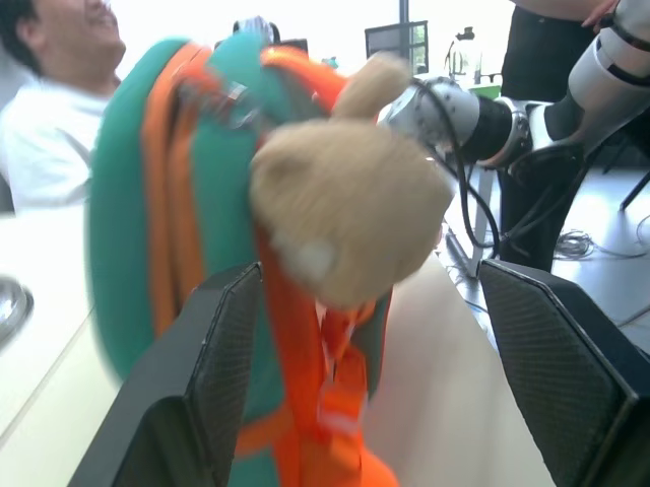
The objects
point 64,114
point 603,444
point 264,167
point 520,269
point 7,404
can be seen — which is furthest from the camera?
point 64,114

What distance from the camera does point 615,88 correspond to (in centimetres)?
32.2

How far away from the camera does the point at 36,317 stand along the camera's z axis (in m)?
0.450

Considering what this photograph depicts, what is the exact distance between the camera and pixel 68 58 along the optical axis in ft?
2.628

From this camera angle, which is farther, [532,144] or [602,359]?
[532,144]

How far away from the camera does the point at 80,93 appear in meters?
0.827

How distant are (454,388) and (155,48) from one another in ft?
1.008

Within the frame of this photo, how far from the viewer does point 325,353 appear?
0.189 m

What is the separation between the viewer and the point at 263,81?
151 mm

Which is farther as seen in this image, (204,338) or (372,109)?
(372,109)

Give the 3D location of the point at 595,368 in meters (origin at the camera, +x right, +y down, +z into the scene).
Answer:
(0.042, 0.019, 0.061)

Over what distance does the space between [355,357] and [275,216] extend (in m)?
0.118

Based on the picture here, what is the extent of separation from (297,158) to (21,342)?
443 millimetres

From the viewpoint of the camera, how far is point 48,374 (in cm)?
37.3

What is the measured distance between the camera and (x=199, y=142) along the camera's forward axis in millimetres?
128

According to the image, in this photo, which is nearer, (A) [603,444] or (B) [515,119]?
(A) [603,444]

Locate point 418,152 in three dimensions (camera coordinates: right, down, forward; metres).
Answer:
(0.033, -0.033, 0.142)

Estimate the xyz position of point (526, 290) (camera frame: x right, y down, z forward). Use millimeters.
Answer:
(41, 9, 81)

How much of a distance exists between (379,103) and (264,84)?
47 mm

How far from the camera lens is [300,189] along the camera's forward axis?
0.409 ft

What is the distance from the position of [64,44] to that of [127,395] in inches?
38.54

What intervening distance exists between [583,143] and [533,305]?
1.234 feet

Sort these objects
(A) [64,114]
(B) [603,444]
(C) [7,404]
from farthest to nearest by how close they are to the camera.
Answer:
(A) [64,114] → (C) [7,404] → (B) [603,444]
